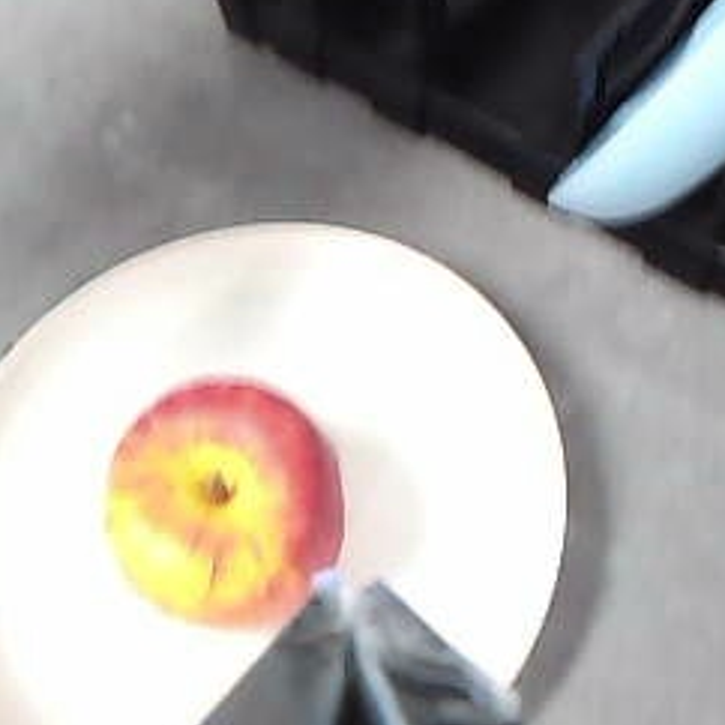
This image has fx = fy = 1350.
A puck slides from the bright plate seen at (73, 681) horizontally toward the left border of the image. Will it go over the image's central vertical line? no
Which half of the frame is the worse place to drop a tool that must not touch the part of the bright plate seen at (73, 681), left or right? left
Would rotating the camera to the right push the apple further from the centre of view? yes
